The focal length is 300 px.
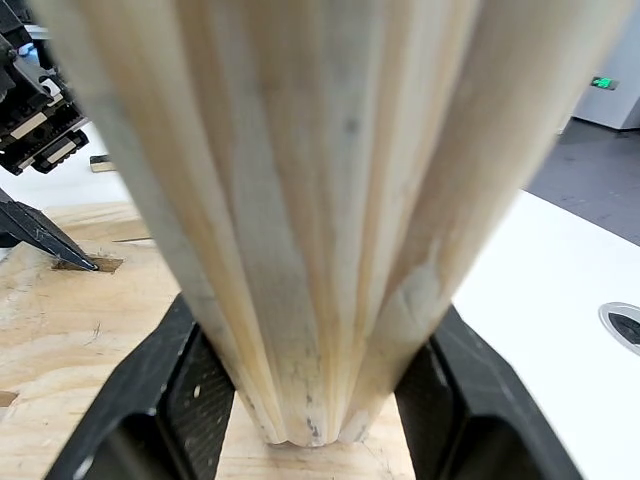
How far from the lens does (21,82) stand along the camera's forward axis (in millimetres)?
161

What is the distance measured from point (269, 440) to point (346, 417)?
33 millimetres

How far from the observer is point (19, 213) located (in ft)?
0.532

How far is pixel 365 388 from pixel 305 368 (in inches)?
0.66

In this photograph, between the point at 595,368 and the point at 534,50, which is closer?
the point at 534,50

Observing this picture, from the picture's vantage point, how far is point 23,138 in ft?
0.619

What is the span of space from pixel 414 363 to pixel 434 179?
3.9cm

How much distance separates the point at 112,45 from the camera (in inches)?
1.38

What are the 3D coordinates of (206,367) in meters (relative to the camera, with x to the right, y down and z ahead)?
(-0.023, 0.022, 0.063)

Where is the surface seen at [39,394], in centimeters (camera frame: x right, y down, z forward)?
(-11.9, 5.8, 13.0)

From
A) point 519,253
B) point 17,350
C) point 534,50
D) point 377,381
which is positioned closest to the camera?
point 534,50

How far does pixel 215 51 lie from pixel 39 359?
177 mm

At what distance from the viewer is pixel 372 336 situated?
60mm

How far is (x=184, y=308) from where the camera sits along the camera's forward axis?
2.63 inches

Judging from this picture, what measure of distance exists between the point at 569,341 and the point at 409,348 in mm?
165

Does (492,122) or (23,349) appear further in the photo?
(23,349)

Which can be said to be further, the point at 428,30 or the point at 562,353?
the point at 562,353

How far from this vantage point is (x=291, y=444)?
0.105m

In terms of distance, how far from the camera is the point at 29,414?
0.403 ft

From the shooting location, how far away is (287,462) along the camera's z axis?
10.2 cm

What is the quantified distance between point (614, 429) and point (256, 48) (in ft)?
0.651

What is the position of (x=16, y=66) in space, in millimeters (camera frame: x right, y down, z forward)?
(-157, -101, 154)

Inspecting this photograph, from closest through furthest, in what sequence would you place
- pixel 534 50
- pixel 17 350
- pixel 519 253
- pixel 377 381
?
pixel 534 50
pixel 377 381
pixel 17 350
pixel 519 253
